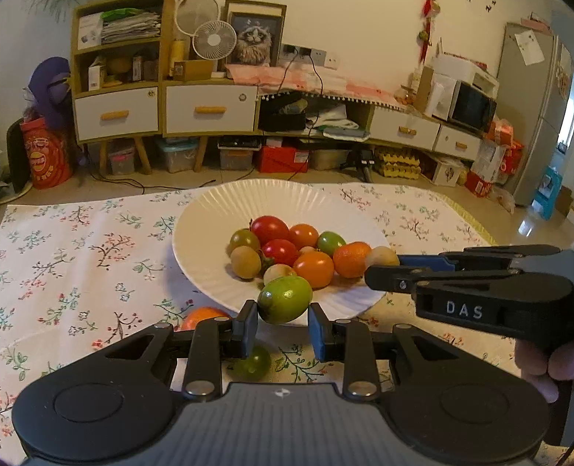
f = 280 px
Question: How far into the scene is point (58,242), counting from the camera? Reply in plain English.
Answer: Close to 9.8 inches.

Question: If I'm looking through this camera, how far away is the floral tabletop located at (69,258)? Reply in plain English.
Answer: Looks like 9.2 inches.

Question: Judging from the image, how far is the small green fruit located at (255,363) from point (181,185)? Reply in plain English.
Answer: Roughly 39.7 inches in a straight line.

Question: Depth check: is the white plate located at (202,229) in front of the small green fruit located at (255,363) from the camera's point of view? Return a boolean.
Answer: false

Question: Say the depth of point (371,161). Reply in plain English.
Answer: Roughly 49.6 inches.

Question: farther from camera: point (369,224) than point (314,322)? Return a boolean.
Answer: true

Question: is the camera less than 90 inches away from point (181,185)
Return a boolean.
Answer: true

